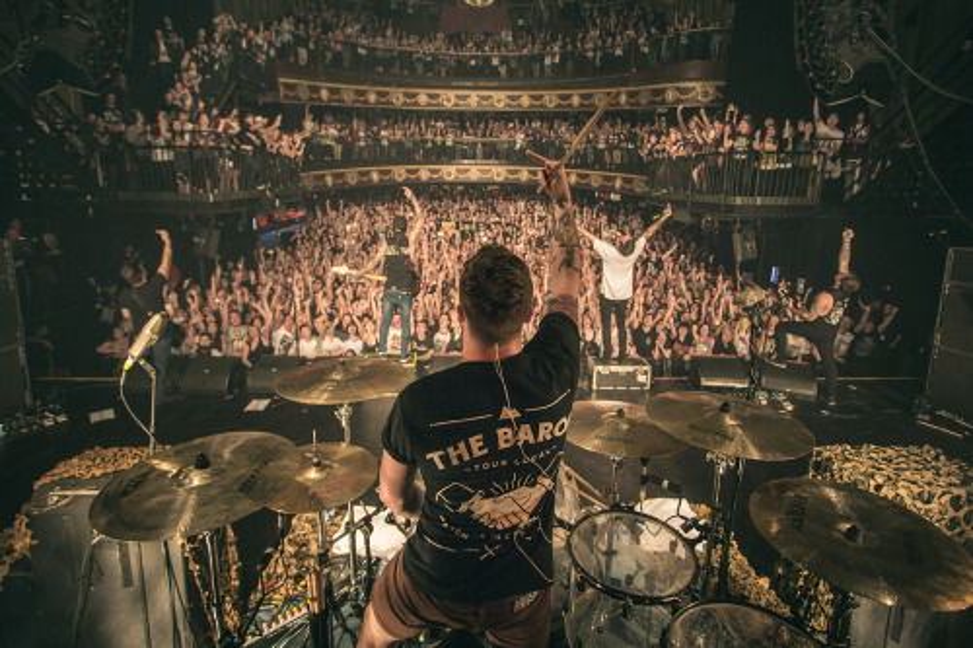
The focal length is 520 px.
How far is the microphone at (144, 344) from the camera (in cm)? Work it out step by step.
Opposite edges: (167, 315), (122, 367)
True size across the line of sight ≈ 35.3 cm
Size in pixels = sqrt((167 - 122)^2 + (367 - 315)^2) = 69 px
Distance from the camera = focal length * true size / size in pixels = 520 * 35.3 / 69 = 266.0 cm
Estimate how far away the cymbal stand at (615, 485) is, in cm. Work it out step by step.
Opposite edges: (617, 458), (616, 507)
True size across the line of sight ≈ 32.2 cm
Size in pixels = sqrt((617 - 616)^2 + (507 - 458)^2) = 49 px
Distance from the camera = focal length * true size / size in pixels = 520 * 32.2 / 49 = 341.7 cm
